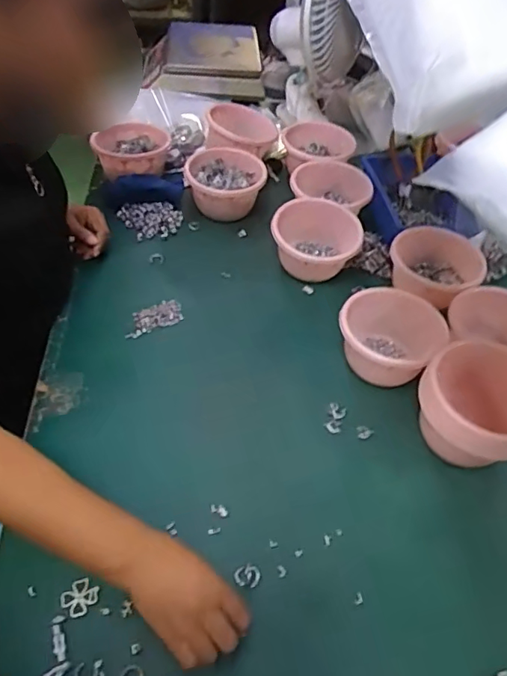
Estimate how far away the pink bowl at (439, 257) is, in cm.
88.0
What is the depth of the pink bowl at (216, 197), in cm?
99.3
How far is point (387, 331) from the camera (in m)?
0.737
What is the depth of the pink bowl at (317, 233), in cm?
90.6
